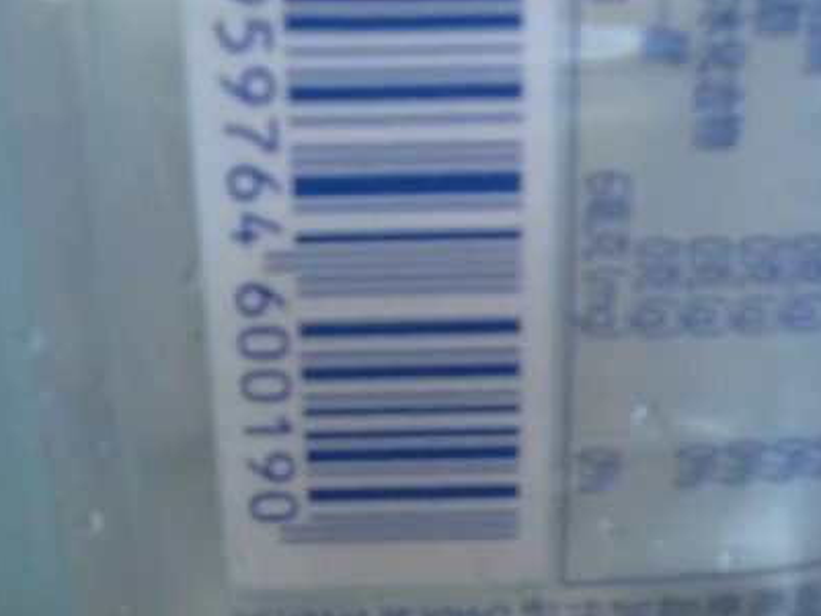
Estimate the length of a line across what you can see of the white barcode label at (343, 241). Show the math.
Physical span ≈ 1.9 cm
Endpoints: (207, 244), (564, 237)
Apparent span = √((564 - 207)² + (244 - 237)²) = 357 px
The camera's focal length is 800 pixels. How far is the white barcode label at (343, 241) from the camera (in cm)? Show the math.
Depth = focal length × physical span / apparent span = 800 × 1.9 / 357 = 4.3 cm
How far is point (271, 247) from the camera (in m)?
0.04
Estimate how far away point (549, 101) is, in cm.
4.2
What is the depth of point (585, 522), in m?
0.05
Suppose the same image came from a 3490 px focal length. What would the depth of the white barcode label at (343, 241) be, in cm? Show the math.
Depth = focal length × physical span / apparent span = 3490 × 1.9 / 357 = 18.6 cm
